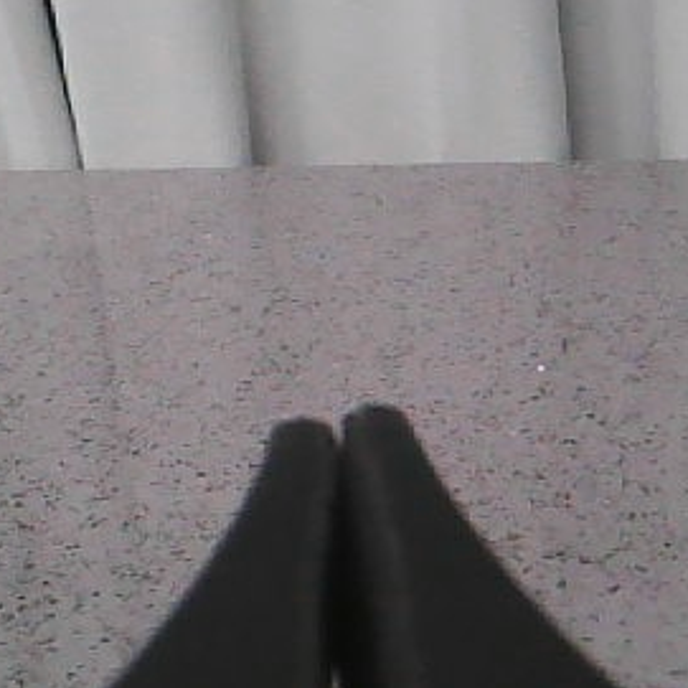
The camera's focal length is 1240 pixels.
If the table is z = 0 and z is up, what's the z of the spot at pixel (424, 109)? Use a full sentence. The spot at pixel (424, 109) is 0.027 m above the table.
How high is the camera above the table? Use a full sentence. The lens's height over the table is 0.228 m.
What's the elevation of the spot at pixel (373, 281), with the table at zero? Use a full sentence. Relative to the table, the height of the spot at pixel (373, 281) is 0.000 m.
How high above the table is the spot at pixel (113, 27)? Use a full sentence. The spot at pixel (113, 27) is 0.079 m above the table.
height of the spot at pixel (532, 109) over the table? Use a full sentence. Relative to the table, the height of the spot at pixel (532, 109) is 0.027 m.
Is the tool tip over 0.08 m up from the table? Yes
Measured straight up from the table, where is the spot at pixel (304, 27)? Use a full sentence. Relative to the table, the height of the spot at pixel (304, 27) is 0.071 m.
